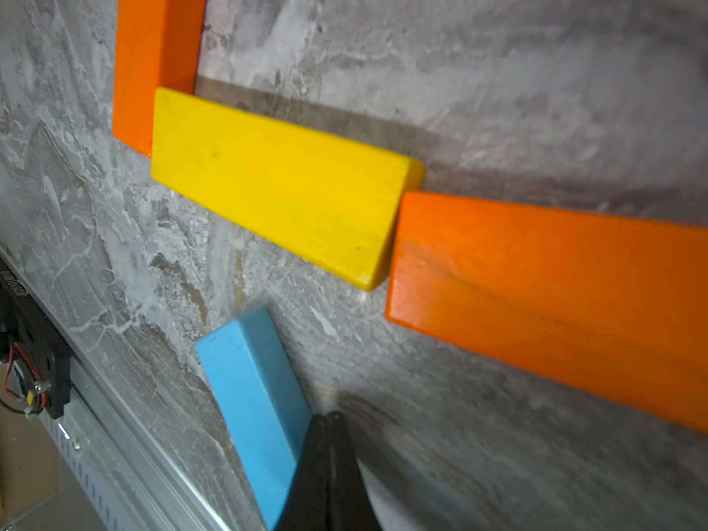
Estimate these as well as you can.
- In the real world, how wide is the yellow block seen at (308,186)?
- Around 0.029 meters
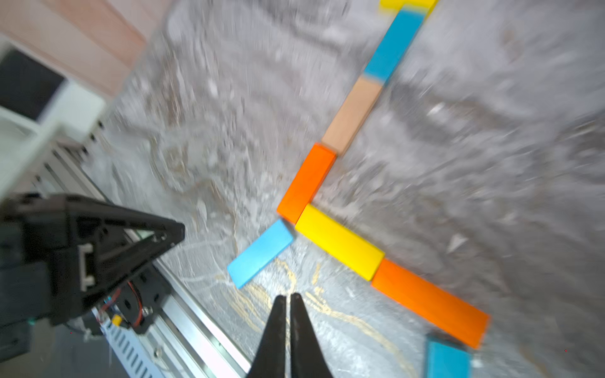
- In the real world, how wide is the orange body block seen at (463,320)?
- Around 0.028 meters
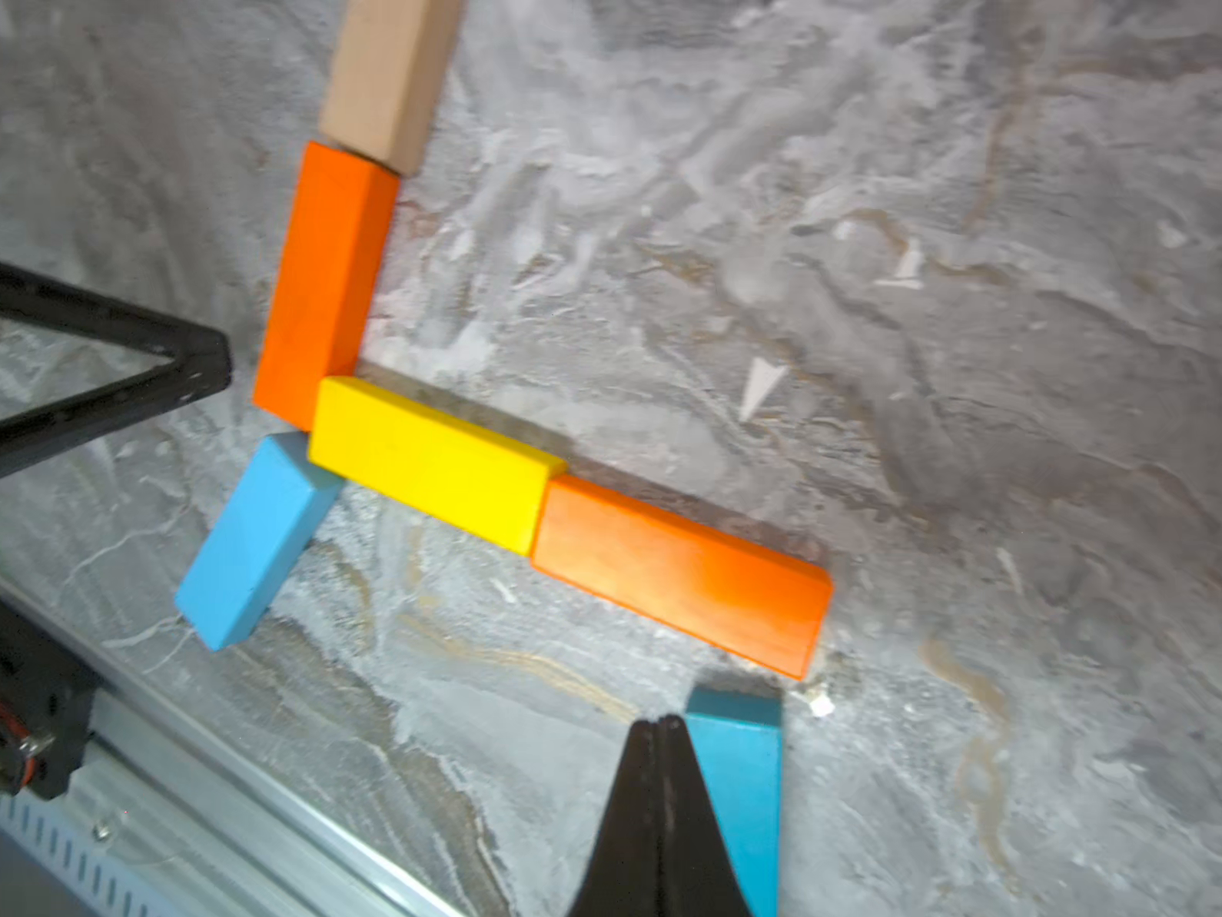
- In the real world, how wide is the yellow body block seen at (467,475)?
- Around 0.032 meters
